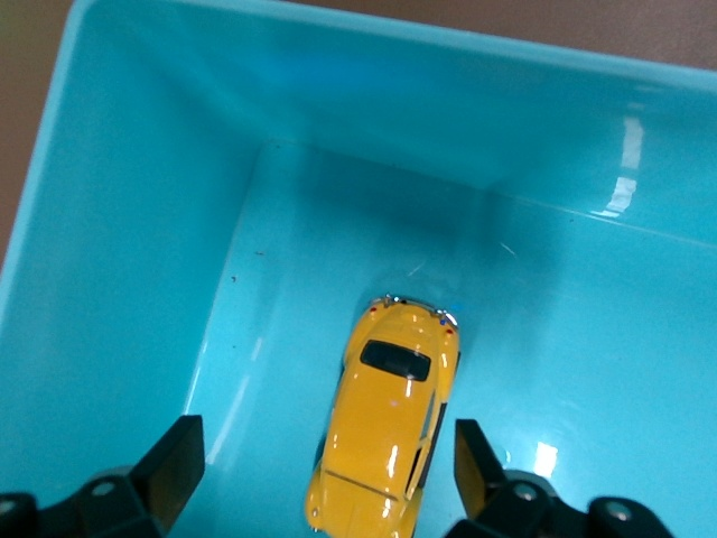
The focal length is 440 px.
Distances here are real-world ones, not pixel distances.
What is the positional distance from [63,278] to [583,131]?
0.171 meters

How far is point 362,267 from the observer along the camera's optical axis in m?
0.201

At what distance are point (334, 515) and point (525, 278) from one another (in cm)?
12.6

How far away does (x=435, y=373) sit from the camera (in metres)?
0.166

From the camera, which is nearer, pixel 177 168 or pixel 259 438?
pixel 177 168

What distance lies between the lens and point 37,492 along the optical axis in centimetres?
15.1

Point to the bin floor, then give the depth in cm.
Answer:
(264,303), 21.1 cm

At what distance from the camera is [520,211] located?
185mm

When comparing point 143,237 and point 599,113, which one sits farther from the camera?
point 143,237

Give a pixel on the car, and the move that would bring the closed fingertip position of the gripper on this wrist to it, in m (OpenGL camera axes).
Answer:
(387, 437), offset (0.021, -0.004, -0.001)

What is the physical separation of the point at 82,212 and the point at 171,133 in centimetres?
4.5

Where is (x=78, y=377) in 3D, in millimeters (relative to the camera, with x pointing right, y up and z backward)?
(-101, -38, -154)

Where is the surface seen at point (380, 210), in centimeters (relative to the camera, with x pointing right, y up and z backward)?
(0.9, 2.8, -19.9)

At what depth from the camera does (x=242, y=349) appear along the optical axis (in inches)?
8.38

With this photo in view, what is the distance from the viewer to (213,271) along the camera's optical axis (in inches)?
8.24

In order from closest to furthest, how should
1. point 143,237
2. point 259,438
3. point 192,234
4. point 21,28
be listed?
point 143,237, point 192,234, point 259,438, point 21,28

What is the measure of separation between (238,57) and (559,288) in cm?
15.1

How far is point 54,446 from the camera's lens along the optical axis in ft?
0.498

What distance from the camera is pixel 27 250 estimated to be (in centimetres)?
12.5
